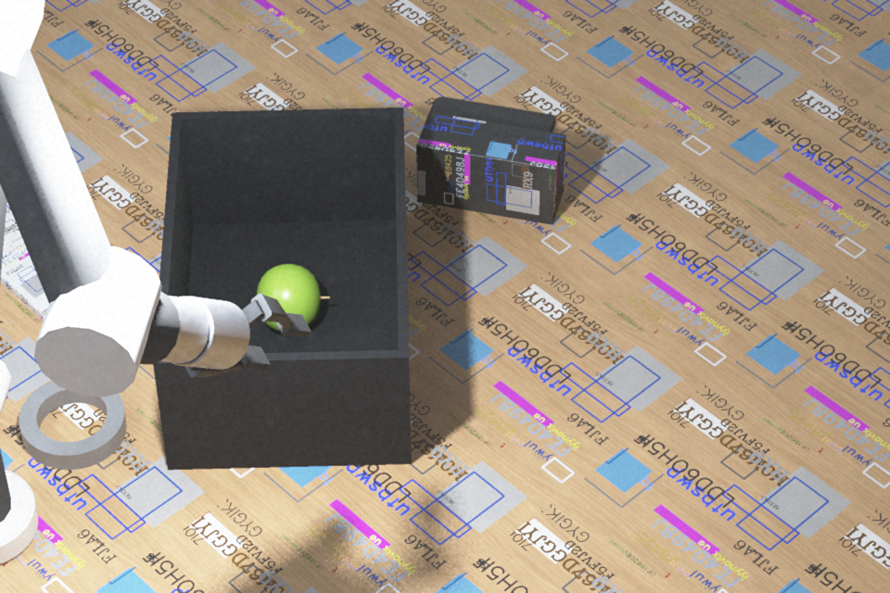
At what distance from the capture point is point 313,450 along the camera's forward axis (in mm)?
2562

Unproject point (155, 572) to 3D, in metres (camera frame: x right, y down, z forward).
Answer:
(-0.298, 0.283, 2.485)

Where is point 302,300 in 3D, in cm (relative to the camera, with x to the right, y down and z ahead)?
(-15.7, 0.5, 266.2)

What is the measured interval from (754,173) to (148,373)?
76.6 centimetres

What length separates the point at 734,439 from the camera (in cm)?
260.3

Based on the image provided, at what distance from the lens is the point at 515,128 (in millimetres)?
2812

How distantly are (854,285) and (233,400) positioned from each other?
2.439ft

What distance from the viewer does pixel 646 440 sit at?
2603 millimetres

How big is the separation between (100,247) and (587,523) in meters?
0.746

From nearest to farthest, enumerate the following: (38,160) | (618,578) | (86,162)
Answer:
(38,160), (618,578), (86,162)

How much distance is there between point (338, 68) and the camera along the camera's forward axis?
302.6 cm

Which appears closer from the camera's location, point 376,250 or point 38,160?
point 38,160

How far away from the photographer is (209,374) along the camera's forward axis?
219.6 centimetres

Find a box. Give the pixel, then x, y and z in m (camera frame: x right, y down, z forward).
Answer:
[490,168], at (0.053, -0.148, 2.789)

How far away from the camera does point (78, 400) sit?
264.2 cm

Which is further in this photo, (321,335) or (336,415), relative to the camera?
(321,335)

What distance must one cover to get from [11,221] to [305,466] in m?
0.509

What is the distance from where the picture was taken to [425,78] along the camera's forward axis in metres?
3.012
